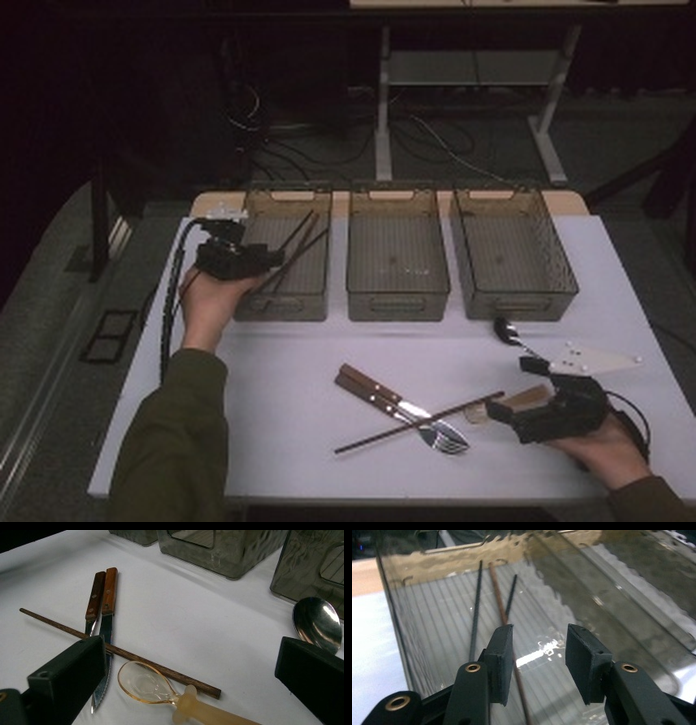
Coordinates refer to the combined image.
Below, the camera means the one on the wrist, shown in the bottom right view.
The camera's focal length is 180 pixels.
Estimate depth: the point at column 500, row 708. 6.4 inches.
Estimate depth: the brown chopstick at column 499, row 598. 9.2 inches.
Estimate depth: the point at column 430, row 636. 7.5 inches.
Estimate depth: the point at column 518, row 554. 10.3 inches.
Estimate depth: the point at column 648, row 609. 11.0 inches.
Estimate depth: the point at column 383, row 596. 8.2 inches.
